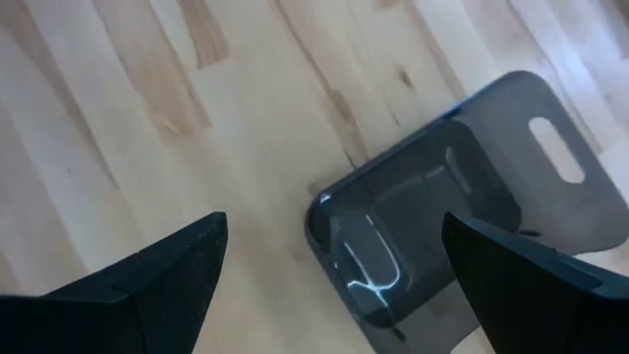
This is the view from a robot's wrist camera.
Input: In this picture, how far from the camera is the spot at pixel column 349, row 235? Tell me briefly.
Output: Around 271 mm.
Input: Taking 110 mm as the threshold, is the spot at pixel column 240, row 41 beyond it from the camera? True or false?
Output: true
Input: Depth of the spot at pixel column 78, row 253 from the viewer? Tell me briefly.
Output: Approximately 241 mm.
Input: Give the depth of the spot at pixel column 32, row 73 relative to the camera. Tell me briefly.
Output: It's about 252 mm away.
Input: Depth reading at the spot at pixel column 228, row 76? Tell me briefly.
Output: 273 mm, roughly.
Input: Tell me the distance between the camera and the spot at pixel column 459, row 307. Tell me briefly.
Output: 277 mm, roughly.
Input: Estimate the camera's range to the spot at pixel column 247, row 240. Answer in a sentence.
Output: The spot at pixel column 247, row 240 sits about 260 mm away.
